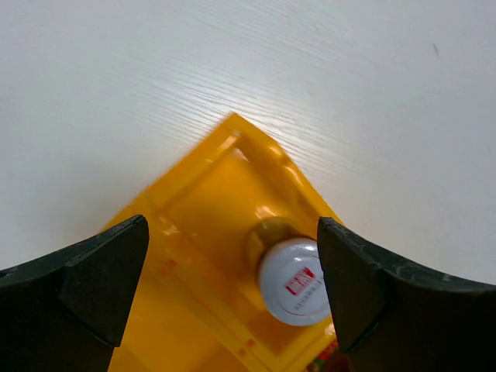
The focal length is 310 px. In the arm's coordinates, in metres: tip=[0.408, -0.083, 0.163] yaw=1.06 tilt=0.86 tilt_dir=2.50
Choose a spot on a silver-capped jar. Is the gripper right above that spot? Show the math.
Silver-capped jar: at (297, 280)
Going straight down, the gripper lands at: (214, 200)
Offset right in the image ≈ 0.052 m
Offset up in the image ≈ -0.049 m
Image right, in the arm's axes = (cos(yaw), sin(yaw)) = (cos(1.06), sin(1.06)) = (0.489, 0.872)
Image up, in the arm's axes = (-sin(yaw), cos(yaw)) = (-0.872, 0.489)
Move = offset right × image right + offset up × image up = 0.052 × (0.489, 0.872) + (-0.049) × (-0.872, 0.489) = (0.068, 0.021) m
Goal = tip + move = (0.408, -0.083) + (0.068, 0.021) = (0.476, -0.062) m
Length of the move = √(0.068² + 0.021²) = 0.071 m
Lined up (within 0.02 m)? 0.071 ≥ 0.02, so no
